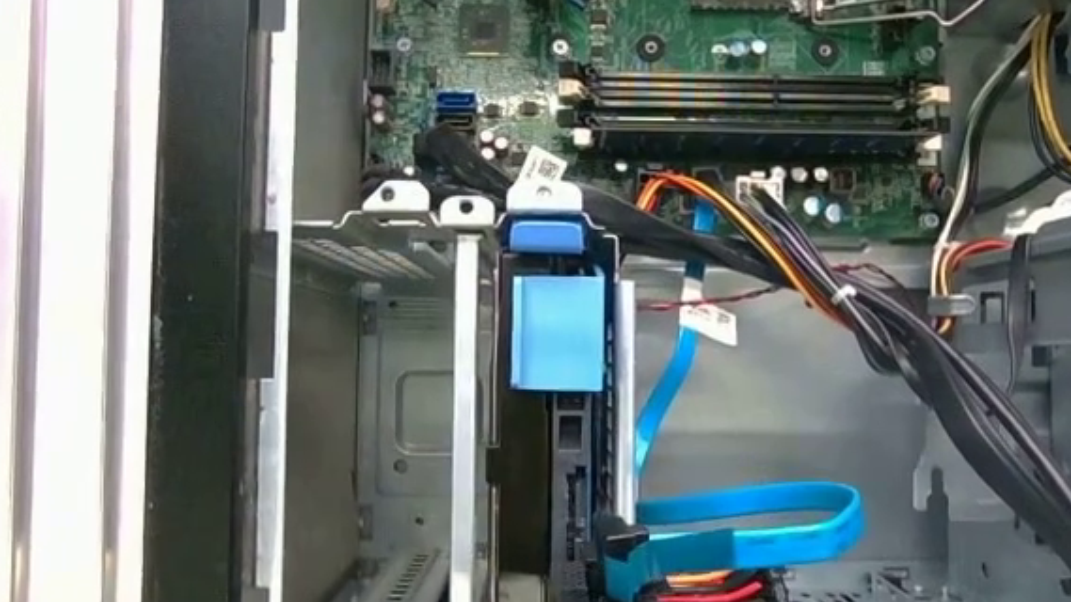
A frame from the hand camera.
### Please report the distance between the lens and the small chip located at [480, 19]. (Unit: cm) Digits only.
31.7

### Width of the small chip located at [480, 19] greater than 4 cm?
nope

